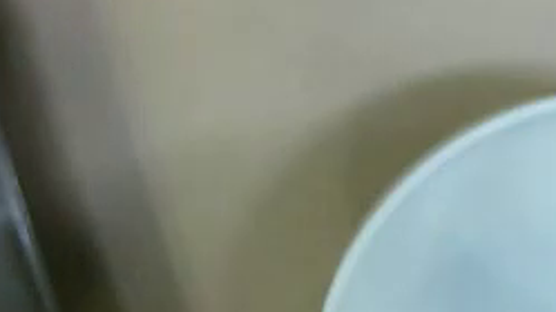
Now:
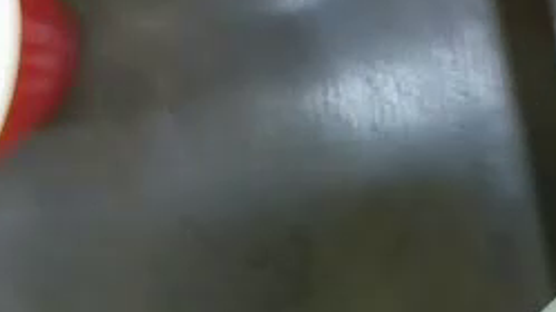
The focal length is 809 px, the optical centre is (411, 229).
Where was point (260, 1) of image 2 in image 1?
out of view
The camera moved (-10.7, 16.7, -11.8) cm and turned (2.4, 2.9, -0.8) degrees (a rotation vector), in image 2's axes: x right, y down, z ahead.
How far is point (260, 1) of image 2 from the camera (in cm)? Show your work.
Match in image 1: out of view, so can't triangulate
Depth by eye ≈ 28.2 cm
